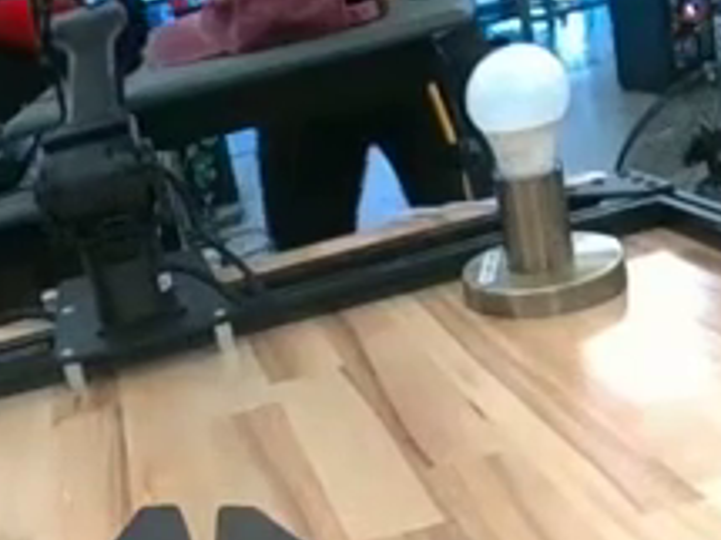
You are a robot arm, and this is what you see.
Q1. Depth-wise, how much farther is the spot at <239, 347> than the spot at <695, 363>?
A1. Approx. 14.4 cm.

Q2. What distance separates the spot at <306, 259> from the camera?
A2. Approx. 85.3 cm.

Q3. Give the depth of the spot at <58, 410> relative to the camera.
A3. Approx. 69.0 cm.

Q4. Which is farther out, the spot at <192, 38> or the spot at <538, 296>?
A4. The spot at <192, 38>.

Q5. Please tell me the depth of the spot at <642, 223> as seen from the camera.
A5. Approx. 82.1 cm.

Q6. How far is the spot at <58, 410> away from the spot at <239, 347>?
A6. Approx. 13.1 cm.

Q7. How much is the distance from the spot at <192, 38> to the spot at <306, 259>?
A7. Approx. 43.5 cm.

